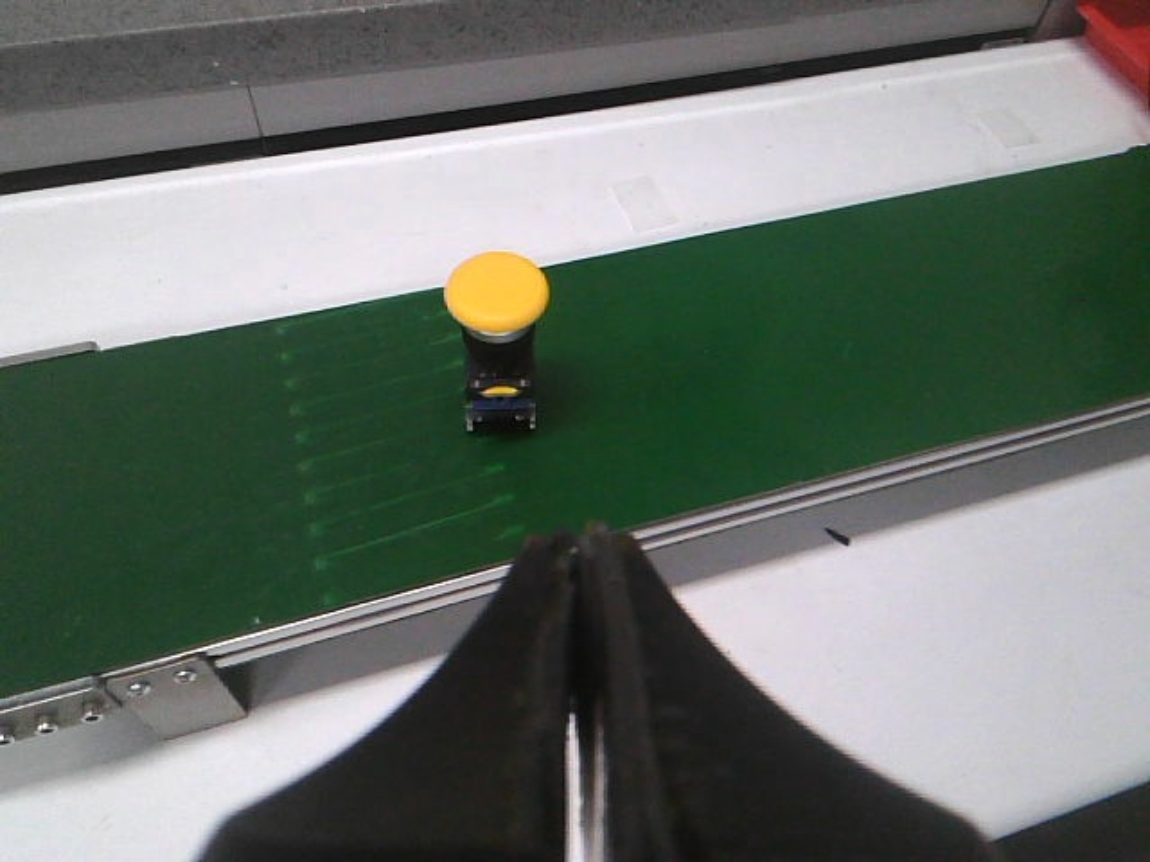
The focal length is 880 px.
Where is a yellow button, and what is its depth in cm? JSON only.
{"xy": [496, 295], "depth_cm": 31.2}
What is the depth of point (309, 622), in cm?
32.4
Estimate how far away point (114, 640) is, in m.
0.313
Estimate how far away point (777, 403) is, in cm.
39.1
